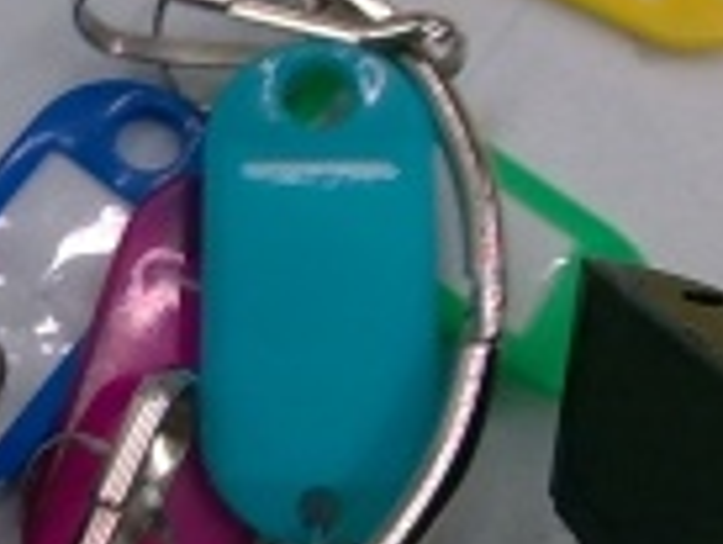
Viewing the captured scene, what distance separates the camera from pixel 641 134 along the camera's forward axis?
0.13m

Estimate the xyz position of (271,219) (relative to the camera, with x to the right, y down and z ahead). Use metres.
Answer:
(-0.009, -0.005, 0.108)

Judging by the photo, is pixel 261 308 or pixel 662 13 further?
pixel 662 13

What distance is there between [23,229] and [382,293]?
0.04m

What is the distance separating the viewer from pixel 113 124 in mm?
115

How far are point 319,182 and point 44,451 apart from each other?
3.7 cm

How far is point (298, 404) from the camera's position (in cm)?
10.5

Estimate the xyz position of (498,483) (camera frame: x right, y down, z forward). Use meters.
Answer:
(0.013, 0.021, 0.120)

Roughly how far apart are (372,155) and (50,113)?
1.31 inches

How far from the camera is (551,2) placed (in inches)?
5.23

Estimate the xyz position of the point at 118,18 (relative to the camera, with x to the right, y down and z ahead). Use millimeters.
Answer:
(-27, -28, 124)

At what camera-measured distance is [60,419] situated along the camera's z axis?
0.11m

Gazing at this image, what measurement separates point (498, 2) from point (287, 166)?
0.04 meters

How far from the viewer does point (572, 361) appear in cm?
10.2

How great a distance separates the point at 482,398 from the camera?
0.313 ft

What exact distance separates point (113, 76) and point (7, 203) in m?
0.02

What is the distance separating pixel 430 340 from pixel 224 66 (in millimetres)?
36

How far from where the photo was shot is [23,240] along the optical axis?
0.367 ft

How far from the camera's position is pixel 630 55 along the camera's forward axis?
0.13 metres
